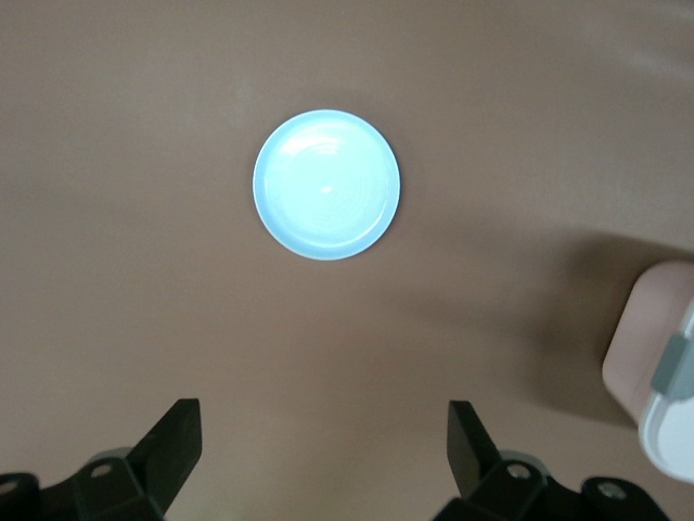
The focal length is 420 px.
<question>Grasp planning: width of the light blue plate? Give it in cm. Answer in JSON.</question>
<answer>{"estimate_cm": 18}</answer>
